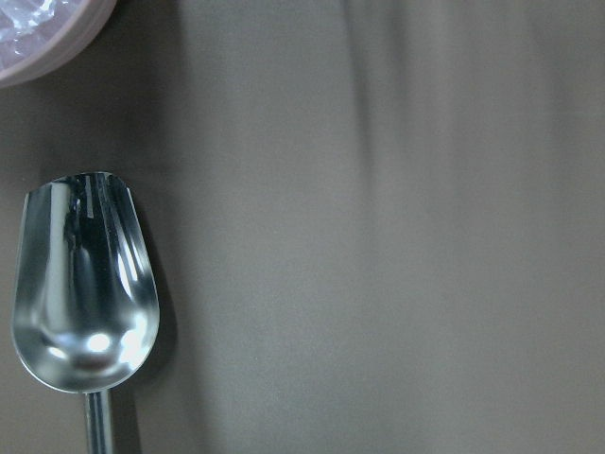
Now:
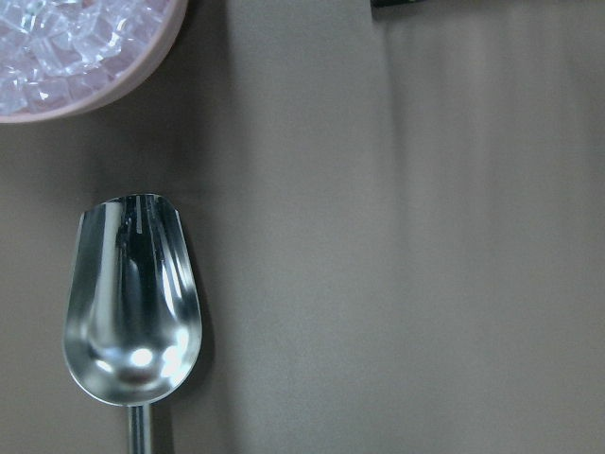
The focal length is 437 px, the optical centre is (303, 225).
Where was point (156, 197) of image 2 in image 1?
[107, 175]
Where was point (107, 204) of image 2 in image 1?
[53, 184]
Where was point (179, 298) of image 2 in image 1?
[135, 281]
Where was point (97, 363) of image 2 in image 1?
[50, 350]
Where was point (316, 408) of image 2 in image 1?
[284, 386]
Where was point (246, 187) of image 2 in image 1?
[203, 162]
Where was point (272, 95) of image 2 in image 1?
[227, 63]
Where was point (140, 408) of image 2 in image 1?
[97, 394]
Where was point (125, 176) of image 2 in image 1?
[73, 153]
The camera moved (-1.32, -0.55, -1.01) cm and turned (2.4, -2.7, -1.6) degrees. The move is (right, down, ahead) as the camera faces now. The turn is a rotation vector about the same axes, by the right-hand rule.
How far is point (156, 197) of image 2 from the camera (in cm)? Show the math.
In image 1: (107, 175)
Lens distortion: small
Without the rotation = (107, 175) rotated by (-2.4, 2.7, 1.6) degrees = (133, 189)
Shift in x = 133 - 156 = -23 px
Pixels from centre = 133 - 303 = -170 px
Depth = (focal length * move right - pixels from centre * move ahead) / shift = (437 * (-1.32) - (-170) * (-1.01)) / (-23) = (-576.84 - 171.7) / (-23) = -748.54 / (-23) = 32.5 cm
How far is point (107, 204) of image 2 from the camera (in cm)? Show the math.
In image 1: (53, 184)
Lens distortion: small
Without the rotation = (53, 184) rotated by (-2.4, 2.7, 1.6) degrees = (81, 197)
Shift in x = 81 - 107 = -26 px
Pixels from centre = 81 - 303 = -222 px
Depth = (focal length * move right - pixels from centre * move ahead) / shift = (437 * (-1.32) - (-222) * (-1.01)) / (-26) = (-576.84 - 224.22) / (-26) = -801.06 / (-26) = 30.8 cm
